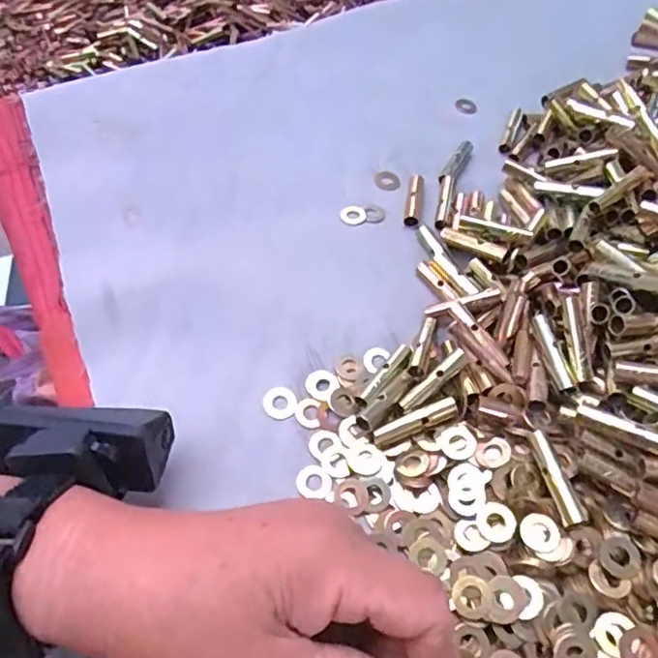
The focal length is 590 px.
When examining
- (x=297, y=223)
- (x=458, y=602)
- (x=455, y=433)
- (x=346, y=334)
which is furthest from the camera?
(x=297, y=223)

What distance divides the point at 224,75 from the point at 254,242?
0.16 meters

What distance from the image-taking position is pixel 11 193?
14.36 inches

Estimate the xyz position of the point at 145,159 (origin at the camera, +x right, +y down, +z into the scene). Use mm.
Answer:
(-117, -108, 373)

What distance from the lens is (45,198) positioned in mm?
354

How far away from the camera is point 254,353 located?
0.31 m

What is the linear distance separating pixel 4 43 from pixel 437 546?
2.711ft

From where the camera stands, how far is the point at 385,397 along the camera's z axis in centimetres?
29.4

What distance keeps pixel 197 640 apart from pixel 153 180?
27.6cm

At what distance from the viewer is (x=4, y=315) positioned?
383mm

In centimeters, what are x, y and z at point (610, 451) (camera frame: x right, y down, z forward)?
(12.5, 5.5, 26.1)

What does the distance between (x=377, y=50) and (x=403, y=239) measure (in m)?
0.19

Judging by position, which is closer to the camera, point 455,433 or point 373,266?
point 455,433

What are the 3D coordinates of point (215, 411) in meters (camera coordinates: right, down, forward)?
(-0.057, 0.042, 0.295)

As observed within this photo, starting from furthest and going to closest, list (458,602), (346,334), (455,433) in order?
1. (346,334)
2. (455,433)
3. (458,602)

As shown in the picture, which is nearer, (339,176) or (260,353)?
(260,353)

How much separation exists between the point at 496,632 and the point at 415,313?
0.541 ft

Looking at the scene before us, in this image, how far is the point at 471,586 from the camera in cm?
25.1

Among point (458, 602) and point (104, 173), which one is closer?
point (458, 602)

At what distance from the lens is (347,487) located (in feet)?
0.92

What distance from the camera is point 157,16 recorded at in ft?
2.51

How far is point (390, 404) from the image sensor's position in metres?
0.29

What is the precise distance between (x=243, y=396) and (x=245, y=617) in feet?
0.45
